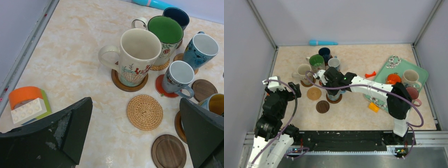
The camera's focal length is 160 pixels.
In a straight line, how far is the red coaster @ [161, 87] from the fingertips (centimeters)? Roughly is fine.
Looks like 32 centimetres.
